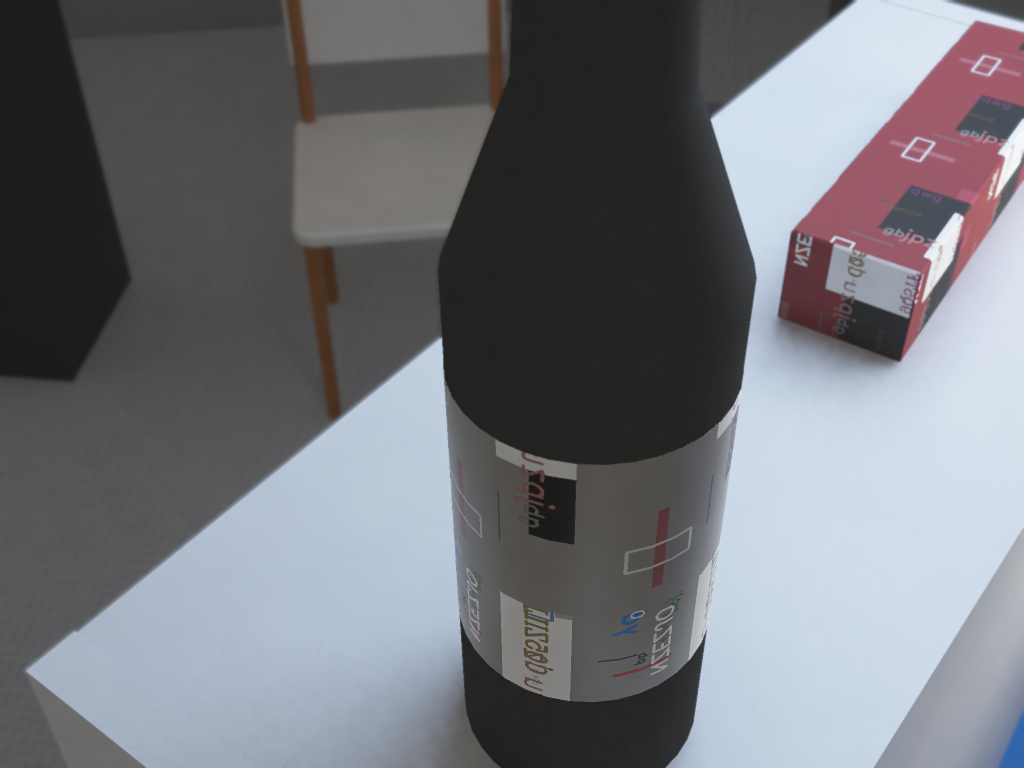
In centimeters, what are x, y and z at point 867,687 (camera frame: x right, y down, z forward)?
(9.2, 7.9, 33.7)

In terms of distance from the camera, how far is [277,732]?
330mm

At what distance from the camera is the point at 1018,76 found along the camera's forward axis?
1.637 feet

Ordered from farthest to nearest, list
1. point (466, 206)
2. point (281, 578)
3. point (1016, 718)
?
1. point (1016, 718)
2. point (281, 578)
3. point (466, 206)

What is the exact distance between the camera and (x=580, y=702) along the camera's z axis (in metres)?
0.289

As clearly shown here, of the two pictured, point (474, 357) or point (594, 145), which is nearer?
point (594, 145)

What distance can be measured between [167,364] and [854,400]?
98.01 inches

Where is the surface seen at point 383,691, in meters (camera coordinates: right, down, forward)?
(-0.034, 0.080, 0.338)

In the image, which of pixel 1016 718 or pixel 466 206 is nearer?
pixel 466 206

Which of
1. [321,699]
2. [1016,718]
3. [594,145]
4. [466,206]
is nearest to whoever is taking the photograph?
[594,145]

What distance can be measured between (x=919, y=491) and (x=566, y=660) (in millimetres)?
158

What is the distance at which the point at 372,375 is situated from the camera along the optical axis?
2726 mm

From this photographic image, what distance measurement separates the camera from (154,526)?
2.418 meters

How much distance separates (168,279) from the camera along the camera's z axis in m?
2.983

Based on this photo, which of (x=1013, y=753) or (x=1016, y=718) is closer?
(x=1016, y=718)

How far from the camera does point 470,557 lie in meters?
0.277

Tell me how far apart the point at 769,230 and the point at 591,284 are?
288mm

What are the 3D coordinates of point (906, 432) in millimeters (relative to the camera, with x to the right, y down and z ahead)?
(124, 15, 408)

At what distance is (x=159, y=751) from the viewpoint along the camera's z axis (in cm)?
32.5

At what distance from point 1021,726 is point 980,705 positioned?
0.522 meters

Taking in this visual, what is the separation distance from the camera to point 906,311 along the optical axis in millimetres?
418

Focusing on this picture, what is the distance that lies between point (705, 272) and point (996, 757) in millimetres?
704

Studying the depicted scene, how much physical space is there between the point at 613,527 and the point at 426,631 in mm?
118
